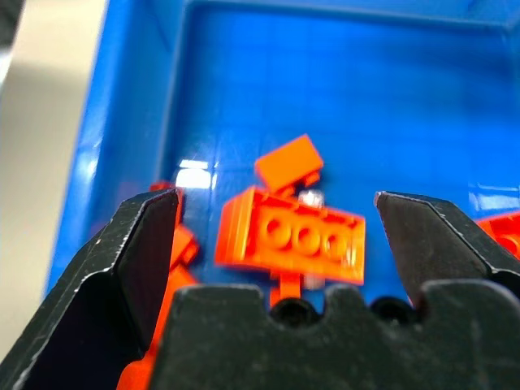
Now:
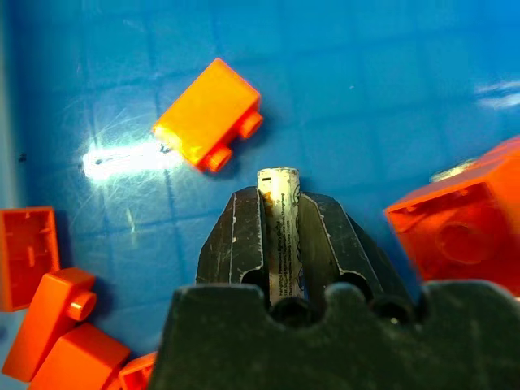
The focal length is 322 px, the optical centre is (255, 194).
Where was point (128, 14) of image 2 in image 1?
[254, 87]
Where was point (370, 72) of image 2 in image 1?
[396, 160]
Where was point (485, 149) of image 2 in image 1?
hidden
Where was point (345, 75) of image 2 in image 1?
[380, 157]
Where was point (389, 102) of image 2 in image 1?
[404, 182]
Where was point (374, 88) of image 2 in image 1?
[397, 170]
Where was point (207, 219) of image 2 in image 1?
hidden
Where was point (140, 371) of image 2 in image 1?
hidden
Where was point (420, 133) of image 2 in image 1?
hidden
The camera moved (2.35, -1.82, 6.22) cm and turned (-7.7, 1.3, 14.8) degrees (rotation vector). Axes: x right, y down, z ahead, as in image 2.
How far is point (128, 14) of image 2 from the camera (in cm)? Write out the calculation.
Same point in image 1: (254, 87)
Lens distortion: small
Corrected for the turn = (254, 87) rotated by (7.7, -1.3, -14.8) degrees = (212, 42)
Disparity in x = 212 - 128 = 84 px
Pixels from centre = 212 - 255 = -43 px
Depth = (focal length · move right - pixels from centre · move ahead) / disparity = (322 · 2.35 - (-43) · 6.22) / 84 = (756.7 - (-267.46)) / 84 = 1024.16 / 84 = 12.2 cm
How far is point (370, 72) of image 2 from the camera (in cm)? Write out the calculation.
Same point in image 1: (396, 160)
Lens distortion: small
Corrected for the turn = (396, 160) rotated by (7.7, -1.3, -14.8) degrees = (372, 81)
Disparity in y = 81 - 72 = 9 px, too small to triangulate
Depth ≈ 12.0 cm
